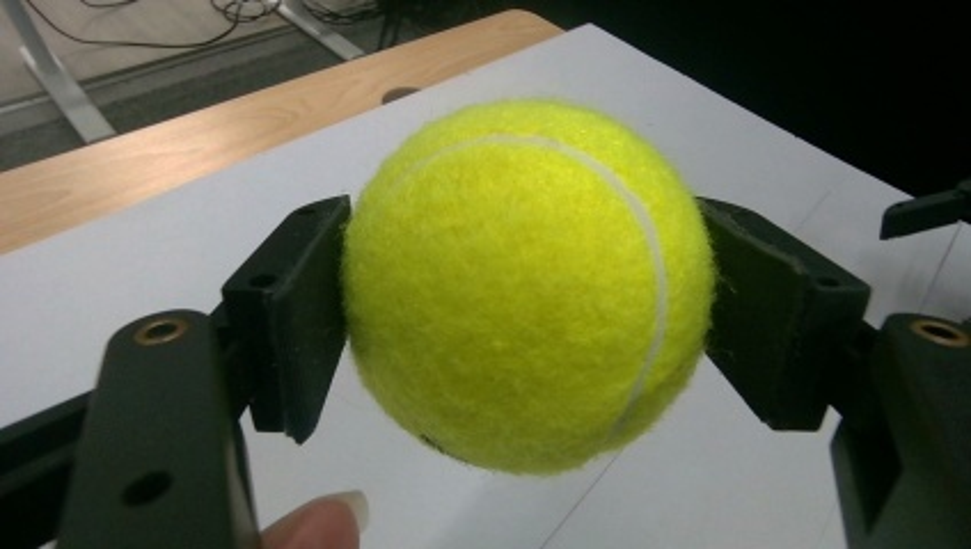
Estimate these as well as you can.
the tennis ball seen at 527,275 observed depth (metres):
0.074
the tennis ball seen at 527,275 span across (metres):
0.065
